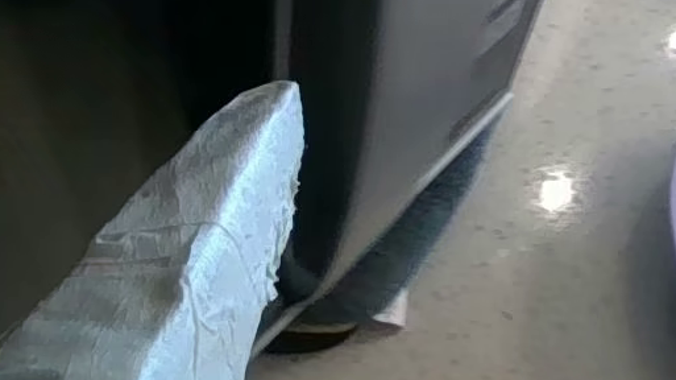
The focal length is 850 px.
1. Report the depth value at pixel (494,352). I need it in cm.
Depth: 30.3 cm.
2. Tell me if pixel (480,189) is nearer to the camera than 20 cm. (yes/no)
no
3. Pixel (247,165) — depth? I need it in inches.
Approximately 4.4 in.
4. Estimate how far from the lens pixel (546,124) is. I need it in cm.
I'd say 36.0 cm.
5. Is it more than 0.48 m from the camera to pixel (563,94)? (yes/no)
no
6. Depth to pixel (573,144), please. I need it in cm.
35.6 cm.
